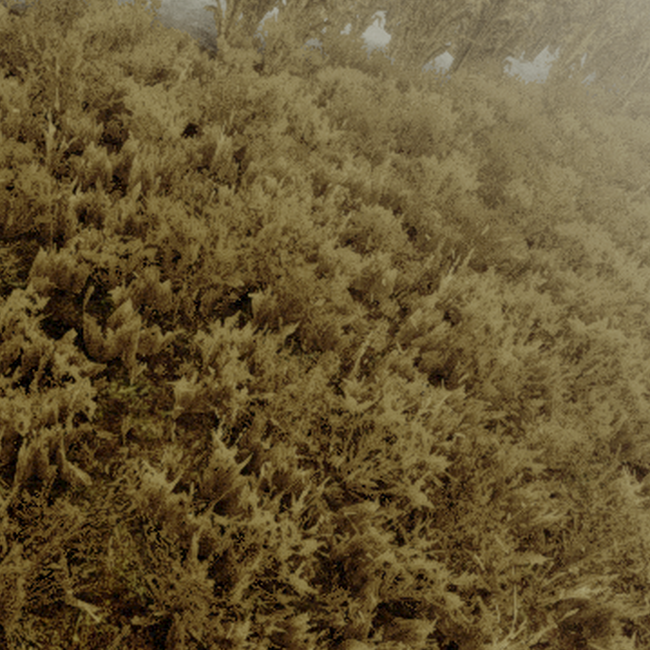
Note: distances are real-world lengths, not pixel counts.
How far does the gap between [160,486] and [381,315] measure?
237 cm

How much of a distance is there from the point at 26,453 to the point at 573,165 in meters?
7.15

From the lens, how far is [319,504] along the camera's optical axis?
121 inches

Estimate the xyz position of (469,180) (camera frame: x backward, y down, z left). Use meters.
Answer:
(-5.45, -1.37, -1.31)

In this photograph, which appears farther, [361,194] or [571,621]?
[361,194]

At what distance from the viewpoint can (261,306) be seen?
3.79 m

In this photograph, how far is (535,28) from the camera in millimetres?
11288

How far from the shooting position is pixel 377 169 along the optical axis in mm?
5383

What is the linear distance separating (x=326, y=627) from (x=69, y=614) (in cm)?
119

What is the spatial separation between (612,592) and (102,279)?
3.32 metres

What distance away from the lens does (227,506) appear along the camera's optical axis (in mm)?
3090

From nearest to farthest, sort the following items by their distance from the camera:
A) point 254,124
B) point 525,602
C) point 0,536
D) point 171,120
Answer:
point 0,536 < point 525,602 < point 171,120 < point 254,124

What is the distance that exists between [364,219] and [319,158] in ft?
2.46

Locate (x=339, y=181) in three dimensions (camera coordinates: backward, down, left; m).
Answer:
(-5.35, -1.36, -0.12)

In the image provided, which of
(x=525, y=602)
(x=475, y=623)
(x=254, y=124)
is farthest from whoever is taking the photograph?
(x=254, y=124)

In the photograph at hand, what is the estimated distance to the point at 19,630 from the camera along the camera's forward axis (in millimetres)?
2205

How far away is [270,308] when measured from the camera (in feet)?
12.7

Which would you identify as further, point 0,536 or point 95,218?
point 95,218

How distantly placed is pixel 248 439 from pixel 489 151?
475cm

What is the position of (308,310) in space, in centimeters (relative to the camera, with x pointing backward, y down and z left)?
(-376, -11, 12)

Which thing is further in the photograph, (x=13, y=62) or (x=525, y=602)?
(x=13, y=62)

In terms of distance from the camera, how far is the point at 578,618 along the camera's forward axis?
3.66m

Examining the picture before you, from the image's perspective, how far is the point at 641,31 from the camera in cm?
1135
